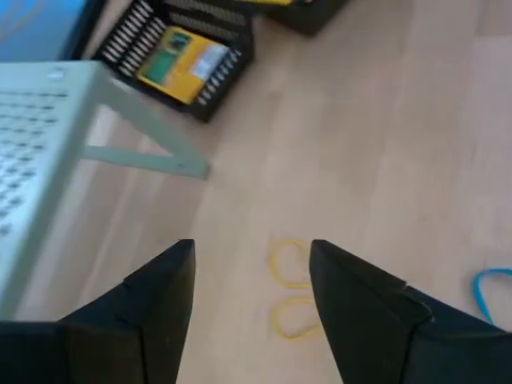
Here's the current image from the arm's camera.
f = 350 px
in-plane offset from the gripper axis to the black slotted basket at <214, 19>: 2 centimetres left, 10 centimetres up
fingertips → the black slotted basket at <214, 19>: 30 centimetres
